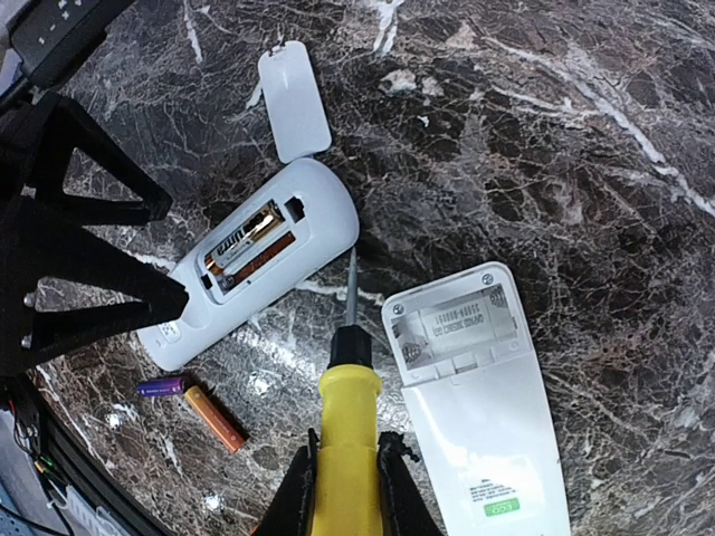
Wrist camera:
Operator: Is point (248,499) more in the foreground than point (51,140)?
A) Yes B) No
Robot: B
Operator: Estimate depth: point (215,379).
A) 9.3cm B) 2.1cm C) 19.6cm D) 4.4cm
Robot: C
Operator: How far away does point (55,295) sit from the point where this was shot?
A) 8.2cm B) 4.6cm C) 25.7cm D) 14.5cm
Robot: C
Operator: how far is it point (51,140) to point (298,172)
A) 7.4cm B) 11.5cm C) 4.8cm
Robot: B
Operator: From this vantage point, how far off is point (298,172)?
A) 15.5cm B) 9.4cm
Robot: A
